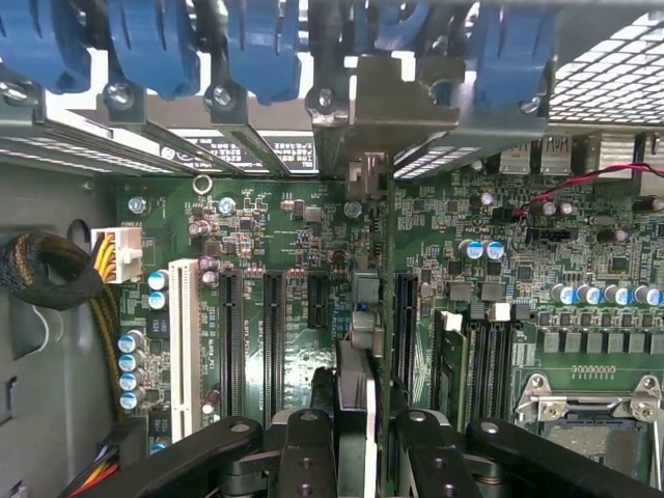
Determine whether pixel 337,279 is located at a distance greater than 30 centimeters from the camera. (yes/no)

No

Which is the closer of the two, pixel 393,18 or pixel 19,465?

Pixel 393,18

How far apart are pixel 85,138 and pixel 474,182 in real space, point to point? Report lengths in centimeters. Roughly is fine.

16 centimeters

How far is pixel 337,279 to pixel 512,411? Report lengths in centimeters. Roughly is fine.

11 centimeters

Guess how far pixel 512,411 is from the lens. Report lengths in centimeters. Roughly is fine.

20 centimeters

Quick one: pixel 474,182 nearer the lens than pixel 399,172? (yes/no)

No

